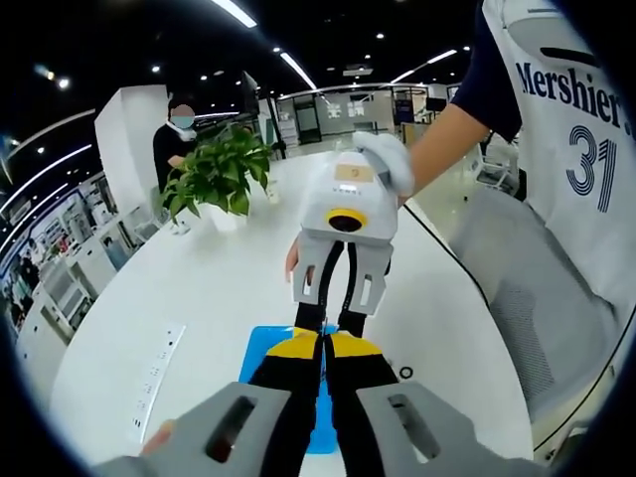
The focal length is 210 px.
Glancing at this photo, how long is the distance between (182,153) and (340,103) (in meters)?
5.417

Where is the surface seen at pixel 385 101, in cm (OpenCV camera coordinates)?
(186.2, -396.8, 486.2)

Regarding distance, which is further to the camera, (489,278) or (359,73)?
(359,73)

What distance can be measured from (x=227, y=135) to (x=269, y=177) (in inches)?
26.12

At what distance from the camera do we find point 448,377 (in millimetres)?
195

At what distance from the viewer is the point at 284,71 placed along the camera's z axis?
3.729 metres

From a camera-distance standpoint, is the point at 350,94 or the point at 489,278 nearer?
the point at 489,278

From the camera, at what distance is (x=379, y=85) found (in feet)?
15.207

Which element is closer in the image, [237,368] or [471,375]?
[471,375]

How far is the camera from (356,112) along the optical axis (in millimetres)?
5145

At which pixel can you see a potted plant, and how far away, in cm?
(214, 178), 51.6 cm

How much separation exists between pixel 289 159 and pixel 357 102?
484.6cm

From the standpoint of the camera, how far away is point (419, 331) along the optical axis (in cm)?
27.0

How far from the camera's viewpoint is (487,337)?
8.60 inches

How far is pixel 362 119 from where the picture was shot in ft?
17.152

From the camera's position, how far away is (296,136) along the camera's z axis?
18.614 feet

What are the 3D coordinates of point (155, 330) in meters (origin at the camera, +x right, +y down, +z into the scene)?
(-0.367, 0.201, 0.326)

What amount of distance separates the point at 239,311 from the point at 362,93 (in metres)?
6.362
